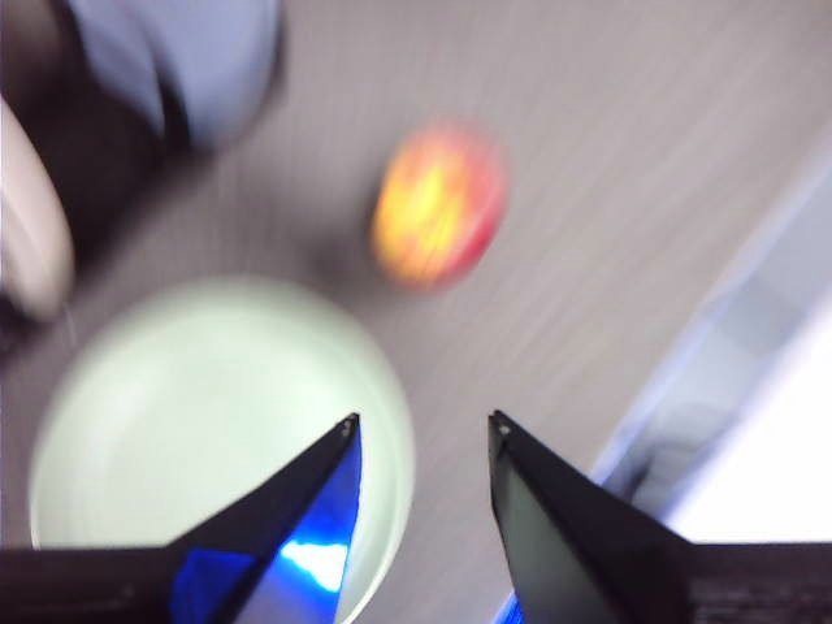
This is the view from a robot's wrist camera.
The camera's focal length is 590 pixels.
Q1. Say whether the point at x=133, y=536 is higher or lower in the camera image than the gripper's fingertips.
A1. lower

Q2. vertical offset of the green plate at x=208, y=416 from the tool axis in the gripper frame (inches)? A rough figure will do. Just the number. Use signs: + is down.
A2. 4

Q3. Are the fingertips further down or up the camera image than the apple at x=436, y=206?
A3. down

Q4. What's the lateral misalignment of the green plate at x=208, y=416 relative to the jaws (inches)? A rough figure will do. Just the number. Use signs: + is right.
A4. -5

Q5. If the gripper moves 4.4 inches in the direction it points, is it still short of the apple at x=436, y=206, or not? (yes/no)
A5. yes

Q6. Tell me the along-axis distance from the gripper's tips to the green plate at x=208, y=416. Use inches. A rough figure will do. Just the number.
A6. 8

